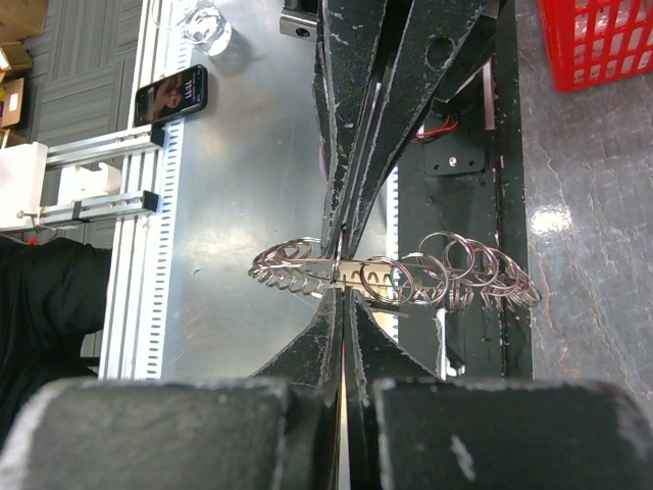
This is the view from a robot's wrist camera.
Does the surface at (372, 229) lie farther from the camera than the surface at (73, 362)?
nope
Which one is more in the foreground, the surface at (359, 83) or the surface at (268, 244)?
the surface at (359, 83)
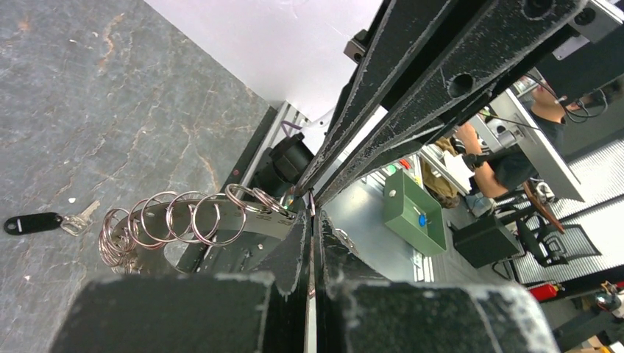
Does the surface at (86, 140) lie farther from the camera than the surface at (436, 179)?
nope
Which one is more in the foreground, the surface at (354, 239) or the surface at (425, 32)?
the surface at (425, 32)
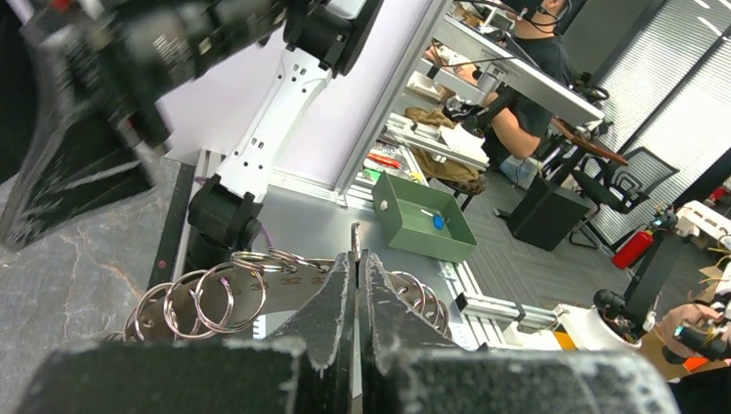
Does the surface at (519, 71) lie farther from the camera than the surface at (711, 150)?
nope
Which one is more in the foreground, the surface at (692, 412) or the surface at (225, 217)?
the surface at (225, 217)
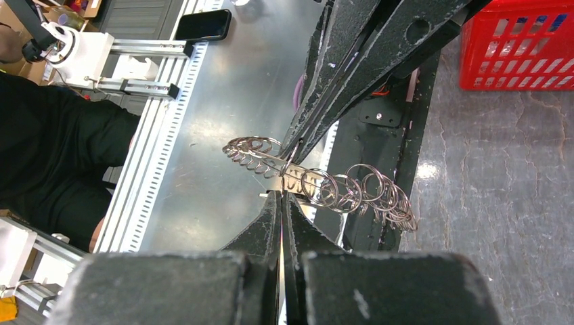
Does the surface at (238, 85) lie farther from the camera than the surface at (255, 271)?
yep
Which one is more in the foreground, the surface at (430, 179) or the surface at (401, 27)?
the surface at (401, 27)
